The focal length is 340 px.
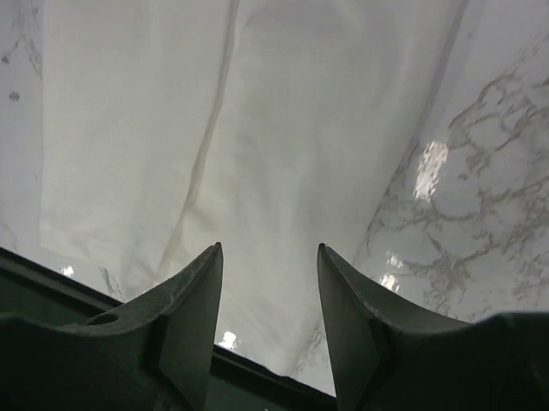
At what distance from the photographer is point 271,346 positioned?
0.237 meters

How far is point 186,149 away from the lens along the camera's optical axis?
8.49 inches

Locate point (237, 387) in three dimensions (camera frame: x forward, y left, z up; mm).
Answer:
(256, 28, -138)

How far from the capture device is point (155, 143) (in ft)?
0.728

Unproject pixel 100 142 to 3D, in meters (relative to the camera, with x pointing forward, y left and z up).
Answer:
(0.236, 0.123, 0.044)

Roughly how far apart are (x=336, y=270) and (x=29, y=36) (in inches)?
10.33

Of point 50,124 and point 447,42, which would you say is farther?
point 50,124

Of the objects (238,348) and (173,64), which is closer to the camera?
(173,64)

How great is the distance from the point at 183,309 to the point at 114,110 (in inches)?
7.37

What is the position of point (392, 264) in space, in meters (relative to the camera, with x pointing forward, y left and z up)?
(0.194, -0.068, -0.034)

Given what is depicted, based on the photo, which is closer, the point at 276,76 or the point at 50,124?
the point at 276,76

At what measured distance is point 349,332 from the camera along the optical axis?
89mm

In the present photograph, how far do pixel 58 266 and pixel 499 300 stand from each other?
1.062 feet

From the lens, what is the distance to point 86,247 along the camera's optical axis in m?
0.269

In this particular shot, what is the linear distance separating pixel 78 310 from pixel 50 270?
0.042 metres

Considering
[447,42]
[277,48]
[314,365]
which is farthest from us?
[314,365]

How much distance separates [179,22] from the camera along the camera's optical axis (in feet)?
0.638

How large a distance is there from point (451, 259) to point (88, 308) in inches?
11.16

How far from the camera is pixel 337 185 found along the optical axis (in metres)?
0.191

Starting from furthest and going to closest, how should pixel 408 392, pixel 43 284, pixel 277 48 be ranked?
pixel 43 284 > pixel 277 48 > pixel 408 392

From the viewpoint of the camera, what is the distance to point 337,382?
10.7 centimetres

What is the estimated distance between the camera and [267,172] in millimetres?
203

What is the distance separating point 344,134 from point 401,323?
0.132 meters
